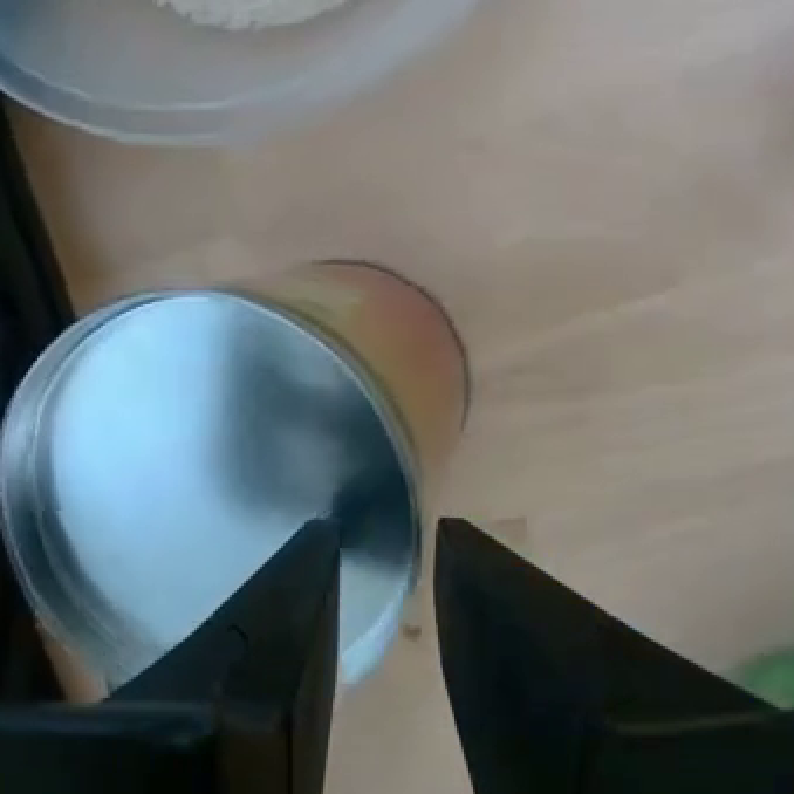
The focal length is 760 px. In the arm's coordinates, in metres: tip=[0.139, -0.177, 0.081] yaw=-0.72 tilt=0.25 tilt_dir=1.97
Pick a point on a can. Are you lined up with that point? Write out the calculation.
Can: at (200, 493)
Spot straight below the gripper: (381, 546)
Offset right in the image ≈ -0.028 m
Offset up in the image ≈ 0.006 m
Image right, in the arm's axes = (cos(yaw), sin(yaw)) = (cos(-0.72), sin(-0.72)) = (0.752, -0.659)
Image up, in the arm's axes = (-sin(yaw), cos(yaw)) = (0.659, 0.752)
Move = offset right * image right + offset up * image up = -0.028 * (0.752, -0.659) + 0.006 * (0.659, 0.752) = (-0.017, 0.023) m
Goal = tip + move = (0.139, -0.177) + (-0.017, 0.023) = (0.122, -0.154) m
Distance to move = sqrt((-0.017)^2 + 0.023^2) = 0.029 m
Lined up (within 0.02 m)? 0.029 >= 0.02, so no
